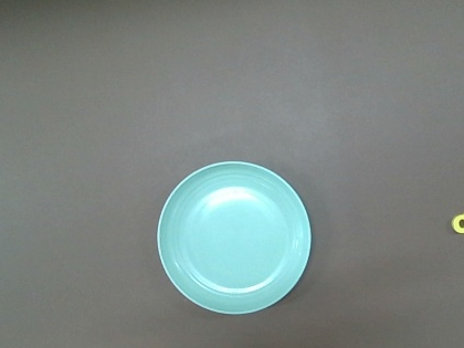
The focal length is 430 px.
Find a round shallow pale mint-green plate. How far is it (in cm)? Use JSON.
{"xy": [234, 235], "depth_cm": 56.8}
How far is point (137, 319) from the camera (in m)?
0.585
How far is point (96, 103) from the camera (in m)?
0.567
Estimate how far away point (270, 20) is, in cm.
55.4
